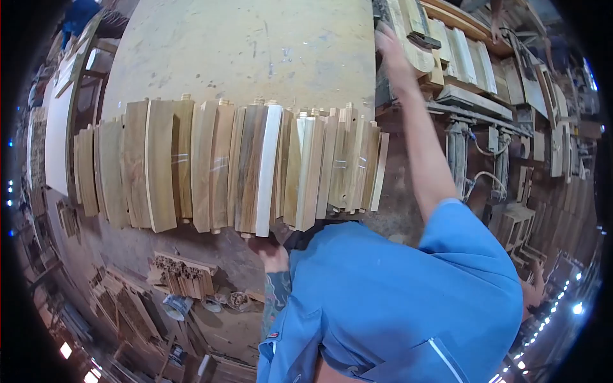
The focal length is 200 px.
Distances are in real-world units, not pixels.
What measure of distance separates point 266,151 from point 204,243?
1577 millimetres

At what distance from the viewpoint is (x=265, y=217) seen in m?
0.310

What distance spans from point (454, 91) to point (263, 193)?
0.705 meters

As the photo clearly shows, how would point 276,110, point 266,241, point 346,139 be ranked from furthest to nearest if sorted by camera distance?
point 266,241 → point 346,139 → point 276,110

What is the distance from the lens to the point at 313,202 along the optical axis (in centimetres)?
39.2

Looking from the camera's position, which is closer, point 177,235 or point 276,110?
point 276,110

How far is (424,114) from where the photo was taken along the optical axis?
0.949 ft

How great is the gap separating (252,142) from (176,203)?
18.2 cm

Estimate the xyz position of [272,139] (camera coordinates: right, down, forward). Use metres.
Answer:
(-0.060, -0.069, 0.297)

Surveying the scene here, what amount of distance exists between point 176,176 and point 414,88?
45.4 cm

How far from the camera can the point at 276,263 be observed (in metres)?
0.398

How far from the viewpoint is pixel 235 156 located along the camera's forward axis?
12.71 inches

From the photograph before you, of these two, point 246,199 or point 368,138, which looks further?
point 368,138

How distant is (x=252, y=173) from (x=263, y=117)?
0.304ft

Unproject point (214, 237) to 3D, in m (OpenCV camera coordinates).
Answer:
(-0.814, 0.458, 1.475)

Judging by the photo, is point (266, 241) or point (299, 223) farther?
point (266, 241)

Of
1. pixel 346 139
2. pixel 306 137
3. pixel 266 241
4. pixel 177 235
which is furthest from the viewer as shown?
pixel 177 235

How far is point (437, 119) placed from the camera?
23.59 inches

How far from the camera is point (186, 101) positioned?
0.273 metres

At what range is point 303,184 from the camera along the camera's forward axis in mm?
362

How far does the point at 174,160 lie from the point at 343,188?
0.344 m

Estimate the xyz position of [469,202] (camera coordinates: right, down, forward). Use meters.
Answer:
(1.540, 0.177, 1.441)

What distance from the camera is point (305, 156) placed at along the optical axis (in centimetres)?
35.4
